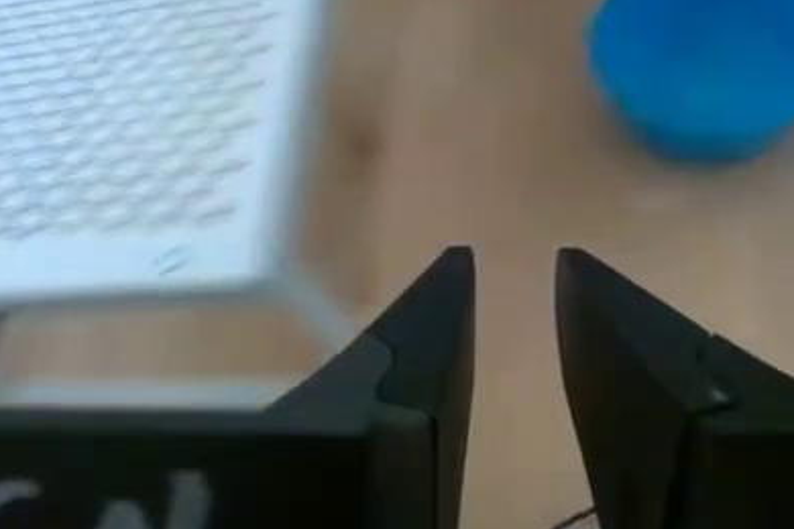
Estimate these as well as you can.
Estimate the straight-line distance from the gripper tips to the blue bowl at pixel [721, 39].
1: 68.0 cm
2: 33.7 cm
2
